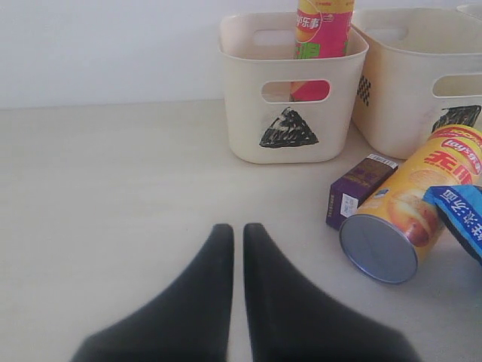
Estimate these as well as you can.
(1) Give the yellow-orange tube's location relative to the fingertip point as (x, y, z) in cm; axes follow the camera with x forward, y right, z down.
Solution: (19.4, 14.2, 0.8)
